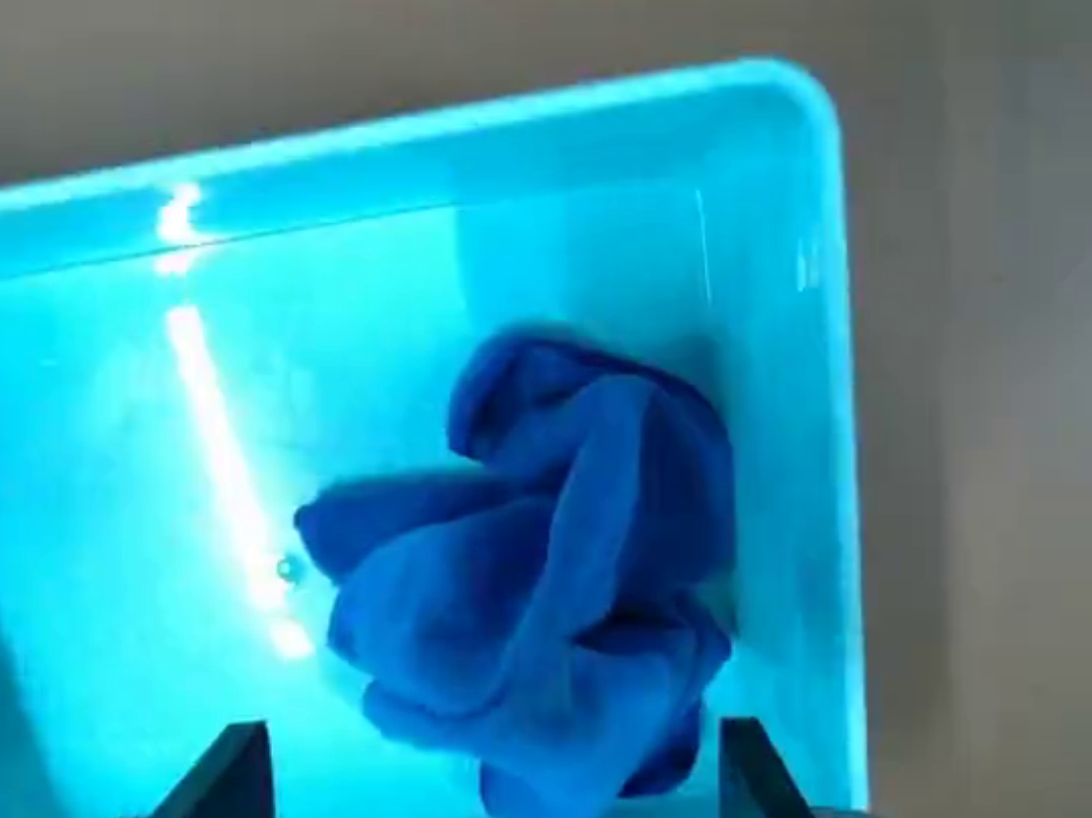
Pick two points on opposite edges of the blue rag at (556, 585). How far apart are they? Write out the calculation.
True size ≈ 13.0 cm
Endpoints: (389, 735), (725, 436)
Size in pixels = √((725 - 389)² + (735 - 436)²) = 450 px
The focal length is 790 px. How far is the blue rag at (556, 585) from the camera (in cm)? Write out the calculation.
Depth = focal length × true size / size in pixels = 790 × 13.0 / 450 = 22.8 cm
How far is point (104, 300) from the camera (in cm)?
24.5
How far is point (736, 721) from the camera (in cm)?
13.5
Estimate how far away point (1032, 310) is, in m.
0.240
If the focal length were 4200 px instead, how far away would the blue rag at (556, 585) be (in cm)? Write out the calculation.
Depth = focal length × true size / size in pixels = 4200 × 13.0 / 450 = 121.3 cm
